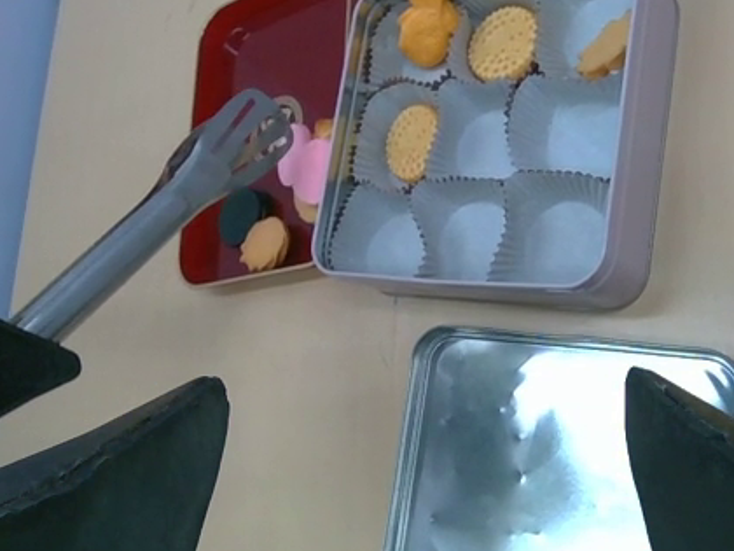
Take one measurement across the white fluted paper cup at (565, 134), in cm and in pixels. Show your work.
Actual size ≈ 4.8 cm
Edge pixels: (565, 79), (565, 170)
Size in the image = 170 − 79 = 91 px
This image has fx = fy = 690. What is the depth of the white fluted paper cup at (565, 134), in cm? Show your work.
Distance = focal length × actual size ÷ size in the image = 690 × 4.8 ÷ 91 = 36.4 cm
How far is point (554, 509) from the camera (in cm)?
35.3
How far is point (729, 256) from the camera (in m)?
0.329
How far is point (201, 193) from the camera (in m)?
0.372
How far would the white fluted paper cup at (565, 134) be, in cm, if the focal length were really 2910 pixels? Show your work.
Distance = focal length × actual size ÷ size in the image = 2910 × 4.8 ÷ 91 = 153.5 cm
